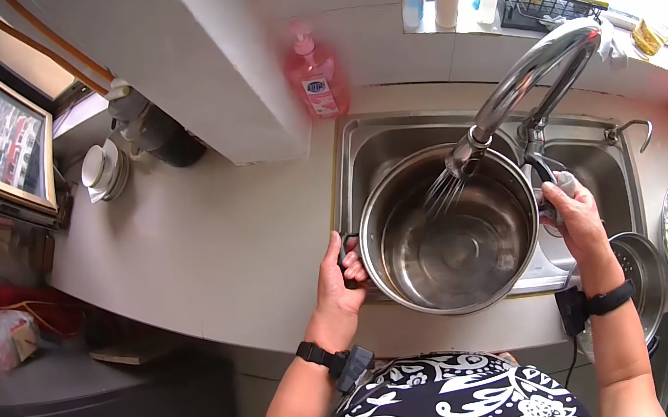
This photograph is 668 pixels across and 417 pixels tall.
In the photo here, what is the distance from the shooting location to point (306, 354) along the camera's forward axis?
1.240ft

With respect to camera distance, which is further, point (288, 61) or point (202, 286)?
point (202, 286)

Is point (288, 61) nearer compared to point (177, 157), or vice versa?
point (288, 61)

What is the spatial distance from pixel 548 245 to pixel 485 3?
0.505m

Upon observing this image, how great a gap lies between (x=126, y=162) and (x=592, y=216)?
3.660 feet

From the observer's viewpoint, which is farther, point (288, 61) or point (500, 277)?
point (288, 61)

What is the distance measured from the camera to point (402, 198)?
1.805ft

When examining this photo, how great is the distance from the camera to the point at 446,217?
0.559m

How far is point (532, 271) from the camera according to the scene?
20.02 inches

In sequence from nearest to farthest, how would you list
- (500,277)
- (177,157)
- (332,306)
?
(332,306) → (500,277) → (177,157)

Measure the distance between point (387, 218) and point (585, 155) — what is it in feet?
2.043

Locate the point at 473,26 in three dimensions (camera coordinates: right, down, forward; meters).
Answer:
(0.261, -0.361, 0.469)

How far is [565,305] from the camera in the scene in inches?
12.03

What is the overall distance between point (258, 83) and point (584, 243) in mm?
513

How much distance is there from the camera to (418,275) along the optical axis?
541 mm

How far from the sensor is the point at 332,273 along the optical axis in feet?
1.419

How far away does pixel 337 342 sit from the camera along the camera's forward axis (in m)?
0.386

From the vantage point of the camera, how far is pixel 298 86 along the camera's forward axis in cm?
55.9

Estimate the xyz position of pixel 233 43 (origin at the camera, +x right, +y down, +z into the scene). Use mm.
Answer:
(-146, -224, 357)

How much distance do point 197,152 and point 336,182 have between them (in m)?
0.357

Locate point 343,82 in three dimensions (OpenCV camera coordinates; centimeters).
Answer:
(1.4, -25.6, 57.9)

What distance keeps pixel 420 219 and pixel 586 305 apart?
354 millimetres

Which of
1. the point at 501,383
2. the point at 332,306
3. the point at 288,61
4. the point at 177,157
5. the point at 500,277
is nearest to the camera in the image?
the point at 501,383
